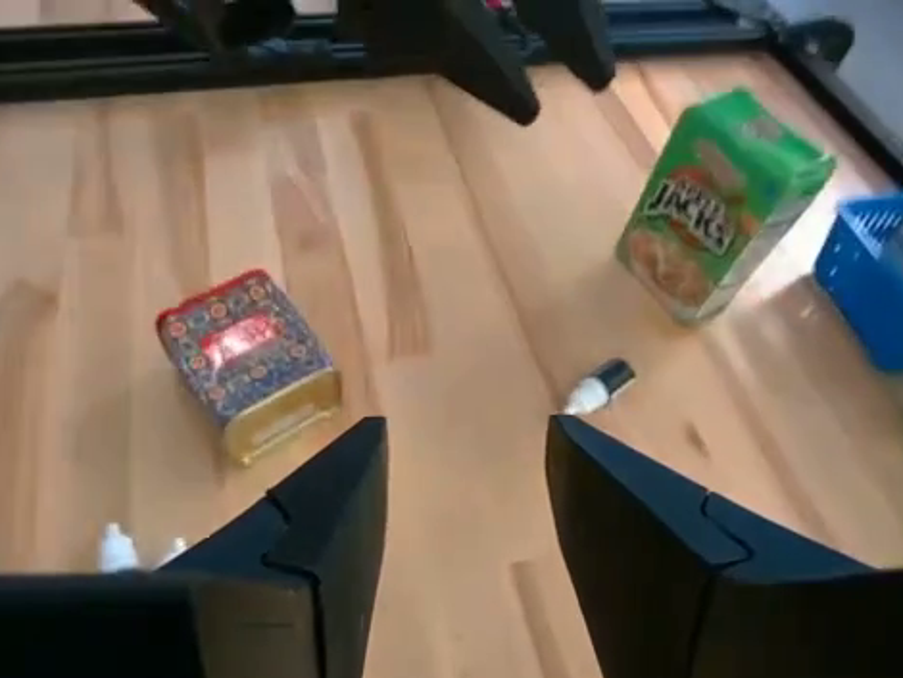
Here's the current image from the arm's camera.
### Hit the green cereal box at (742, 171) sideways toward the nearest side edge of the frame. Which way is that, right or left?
Right.

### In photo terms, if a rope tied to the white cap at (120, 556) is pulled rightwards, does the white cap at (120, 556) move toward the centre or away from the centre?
Toward the centre.

